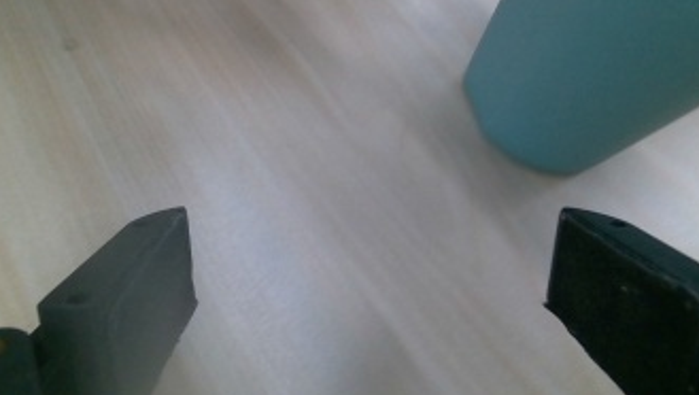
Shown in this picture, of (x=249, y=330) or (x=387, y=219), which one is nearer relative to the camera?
(x=249, y=330)

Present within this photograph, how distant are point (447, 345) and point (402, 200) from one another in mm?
53

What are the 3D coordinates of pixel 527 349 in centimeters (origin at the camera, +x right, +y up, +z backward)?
(6.0, -5.1, -15.7)

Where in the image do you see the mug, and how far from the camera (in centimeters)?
(625, 45), 13.6 centimeters

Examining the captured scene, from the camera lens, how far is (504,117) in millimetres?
183

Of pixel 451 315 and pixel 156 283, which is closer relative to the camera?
pixel 156 283

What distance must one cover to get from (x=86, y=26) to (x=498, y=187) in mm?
173

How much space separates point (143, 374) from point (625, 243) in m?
0.085

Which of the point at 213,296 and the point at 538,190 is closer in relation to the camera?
the point at 213,296

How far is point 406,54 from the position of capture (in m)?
0.211

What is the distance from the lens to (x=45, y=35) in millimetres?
166

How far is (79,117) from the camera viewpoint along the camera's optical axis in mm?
154

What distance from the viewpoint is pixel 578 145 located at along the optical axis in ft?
0.577

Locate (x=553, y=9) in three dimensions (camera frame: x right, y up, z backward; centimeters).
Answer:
(6.4, 5.9, -14.8)

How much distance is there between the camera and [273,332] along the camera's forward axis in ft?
0.450

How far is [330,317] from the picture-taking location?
0.144 m

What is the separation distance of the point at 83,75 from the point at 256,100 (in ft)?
0.203

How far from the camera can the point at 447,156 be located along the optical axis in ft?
0.619
